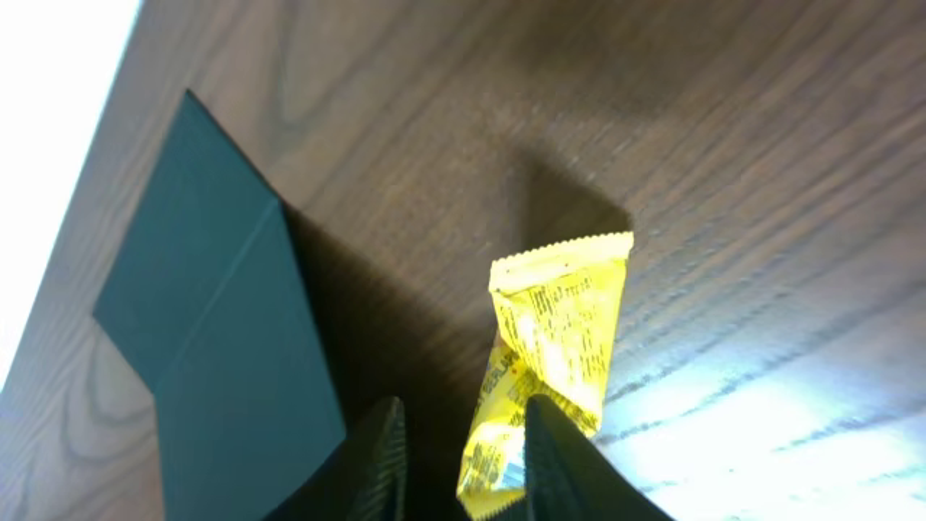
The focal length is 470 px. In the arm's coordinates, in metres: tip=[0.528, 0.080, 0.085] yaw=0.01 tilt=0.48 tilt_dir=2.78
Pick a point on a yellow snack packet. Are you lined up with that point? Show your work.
Yellow snack packet: pixel (557, 282)
Where the gripper would land: (542, 325)
Gap right in the picture ≈ 0.003 m
Gap up in the picture ≈ 0.012 m
Picture right, in the arm's axes = (cos(yaw), sin(yaw)) = (cos(0.01), sin(0.01)) = (1.000, 0.010)
Picture up, in the arm's axes = (-sin(yaw), cos(yaw)) = (-0.010, 1.000)
Move = gap right * picture right + gap up * picture up = 0.003 * (1.000, 0.010) + 0.012 * (-0.010, 1.000) = (0.003, 0.012) m
Target = tip + move = (0.528, 0.080) + (0.003, 0.012) = (0.531, 0.092) m
Distance to move = sqrt(0.003^2 + 0.012^2) = 0.012 m
Lined up (within 0.02 m)? 0.012 < 0.02, so yes
